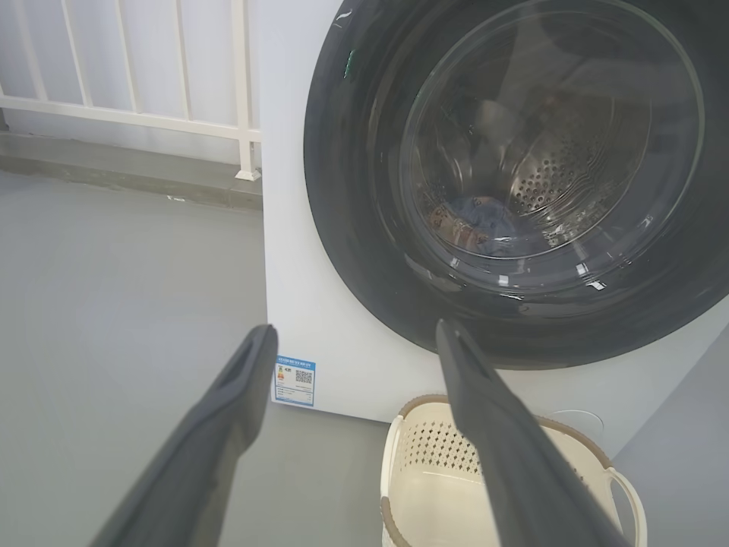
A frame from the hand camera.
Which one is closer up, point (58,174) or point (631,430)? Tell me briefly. Point (631,430) sits closer.
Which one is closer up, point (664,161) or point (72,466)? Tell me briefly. Point (664,161) sits closer.
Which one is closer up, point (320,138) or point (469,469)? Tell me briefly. Point (320,138) sits closer.
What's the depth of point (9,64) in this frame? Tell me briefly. Somewhere near 48.6 inches.
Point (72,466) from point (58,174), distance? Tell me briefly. The distance is about 47.4 inches.
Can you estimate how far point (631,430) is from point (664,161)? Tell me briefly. That's roughly 16.7 inches.
